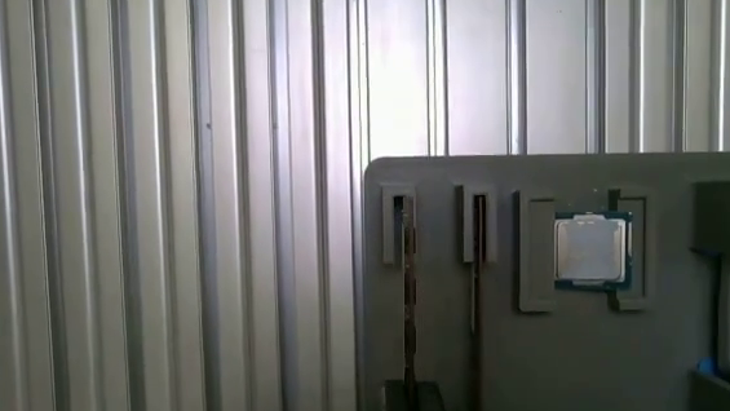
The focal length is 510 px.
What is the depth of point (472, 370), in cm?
25.1
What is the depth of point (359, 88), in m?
0.253
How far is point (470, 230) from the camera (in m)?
0.232
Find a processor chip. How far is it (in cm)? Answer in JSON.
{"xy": [592, 248], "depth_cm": 23.9}
